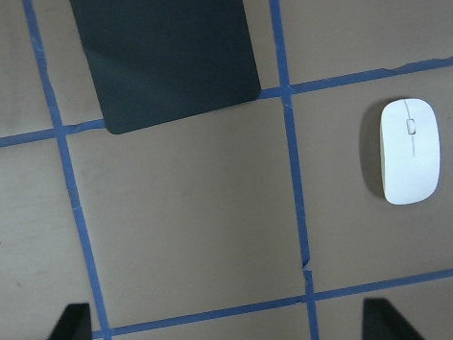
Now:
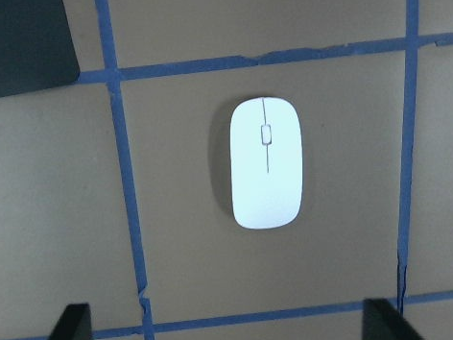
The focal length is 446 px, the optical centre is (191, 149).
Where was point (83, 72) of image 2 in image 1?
[263, 89]
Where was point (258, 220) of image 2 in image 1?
[405, 196]
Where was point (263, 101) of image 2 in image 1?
[405, 101]
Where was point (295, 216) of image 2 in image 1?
[432, 192]
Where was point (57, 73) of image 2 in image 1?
[244, 92]
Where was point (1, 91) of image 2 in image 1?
[201, 109]
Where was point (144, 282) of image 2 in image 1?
[307, 257]
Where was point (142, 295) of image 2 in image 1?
[306, 268]
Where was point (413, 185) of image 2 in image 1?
out of view
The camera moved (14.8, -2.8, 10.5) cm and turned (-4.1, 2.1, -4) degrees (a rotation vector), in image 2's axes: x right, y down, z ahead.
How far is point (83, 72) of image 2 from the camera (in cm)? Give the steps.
In image 1: (263, 89)
Lens distortion: small
With the camera's turn undone = (263, 89) rotated by (4.1, -2.1, 4) degrees = (252, 61)
Parallax in x = 252 - 83 = 169 px
Pixels from centre = 252 - 191 = 61 px
Depth = (focal length · move right - pixels from centre · move ahead) / parallax = (446 · 14.8 - 61 · 10.5) / 169 = (6600.8 - 640.5) / 169 = 5960.3 / 169 = 35.3 cm
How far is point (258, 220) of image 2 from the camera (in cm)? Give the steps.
In image 1: (405, 196)
Lens distortion: small
With the camera's turn undone = (405, 196) rotated by (4.1, -2.1, 4) degrees = (381, 177)
Parallax in x = 381 - 258 = 123 px
Pixels from centre = 381 - 191 = 190 px
Depth = (focal length · move right - pixels from centre · move ahead) / parallax = (446 · 14.8 - 190 · 10.5) / 123 = (6600.8 - 1995) / 123 = 4605.8 / 123 = 37.4 cm
